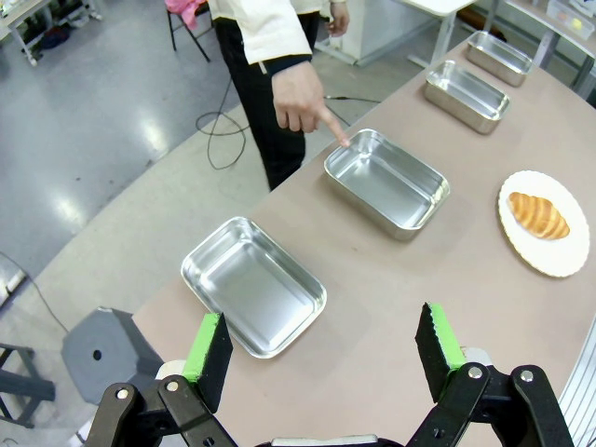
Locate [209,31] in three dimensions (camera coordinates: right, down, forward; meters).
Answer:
(-0.715, -1.605, 2.363)

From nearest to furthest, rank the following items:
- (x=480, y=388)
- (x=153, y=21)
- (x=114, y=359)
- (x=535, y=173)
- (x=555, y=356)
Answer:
(x=480, y=388)
(x=555, y=356)
(x=535, y=173)
(x=114, y=359)
(x=153, y=21)

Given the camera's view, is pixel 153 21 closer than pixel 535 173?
No

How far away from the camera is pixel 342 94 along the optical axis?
1.913m

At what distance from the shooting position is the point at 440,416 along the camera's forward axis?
76 mm

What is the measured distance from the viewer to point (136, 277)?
143.6cm

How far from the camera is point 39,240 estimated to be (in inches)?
60.36

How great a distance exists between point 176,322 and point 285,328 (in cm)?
16.2

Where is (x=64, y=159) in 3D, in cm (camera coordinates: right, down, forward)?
(-151.8, -44.8, 180.2)

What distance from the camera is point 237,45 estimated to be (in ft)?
2.463

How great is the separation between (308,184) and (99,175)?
5.474ft

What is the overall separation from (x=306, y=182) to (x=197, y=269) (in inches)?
9.20

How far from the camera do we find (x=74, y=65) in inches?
92.91

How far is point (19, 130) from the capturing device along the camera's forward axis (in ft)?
6.569

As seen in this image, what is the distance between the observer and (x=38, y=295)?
138.5 centimetres

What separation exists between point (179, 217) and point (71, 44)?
9.270ft

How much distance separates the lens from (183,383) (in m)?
0.090

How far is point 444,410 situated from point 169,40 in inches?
118.29

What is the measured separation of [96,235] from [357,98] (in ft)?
5.438

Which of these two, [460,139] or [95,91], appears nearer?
[460,139]

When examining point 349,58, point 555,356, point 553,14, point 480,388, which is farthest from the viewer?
point 349,58

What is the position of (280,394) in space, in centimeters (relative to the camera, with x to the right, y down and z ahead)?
(-2.3, 22.1, 41.3)

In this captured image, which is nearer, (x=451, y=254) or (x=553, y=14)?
(x=451, y=254)
